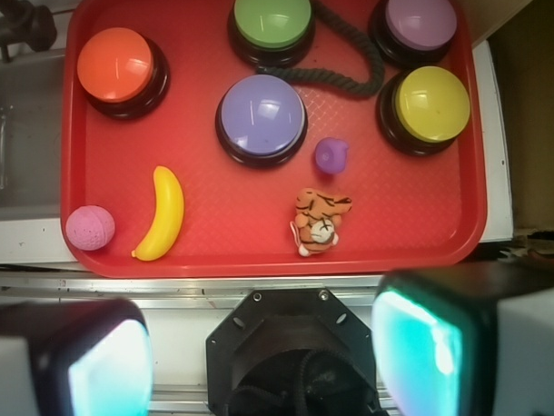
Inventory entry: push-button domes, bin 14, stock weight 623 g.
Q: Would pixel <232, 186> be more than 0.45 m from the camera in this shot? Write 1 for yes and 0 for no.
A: 0
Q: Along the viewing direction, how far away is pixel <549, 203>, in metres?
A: Along the camera's viewing axis, pixel <549, 203> is 0.28 m out.
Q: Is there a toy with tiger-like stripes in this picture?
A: Yes, there is a small toy with dark tiger-like stripes.
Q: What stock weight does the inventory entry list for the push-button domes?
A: 623 g
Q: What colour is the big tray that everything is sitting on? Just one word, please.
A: Red
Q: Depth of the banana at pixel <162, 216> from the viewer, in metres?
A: The range from the camera to the banana at pixel <162, 216> is 0.26 m.
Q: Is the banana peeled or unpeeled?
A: The banana is unpeeled.
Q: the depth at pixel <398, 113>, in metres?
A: Measured from the camera, pixel <398, 113> is 0.28 m away.
